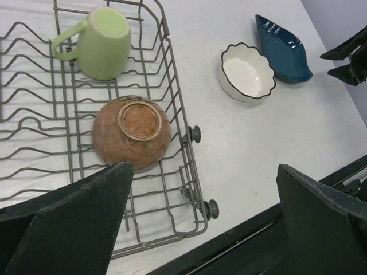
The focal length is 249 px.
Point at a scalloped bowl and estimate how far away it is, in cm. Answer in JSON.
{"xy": [246, 71], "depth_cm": 59.6}
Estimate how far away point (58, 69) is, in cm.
42.2
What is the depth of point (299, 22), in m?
0.765
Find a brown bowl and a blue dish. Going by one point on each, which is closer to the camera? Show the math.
Brown bowl: pixel (132, 133), depth ≈ 36.7 cm
Blue dish: pixel (284, 47), depth ≈ 67.1 cm
Compare the depths: 36.7 < 67.1
Closer: brown bowl
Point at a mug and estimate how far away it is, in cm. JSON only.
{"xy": [101, 43], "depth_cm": 36.7}
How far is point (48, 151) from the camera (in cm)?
37.9
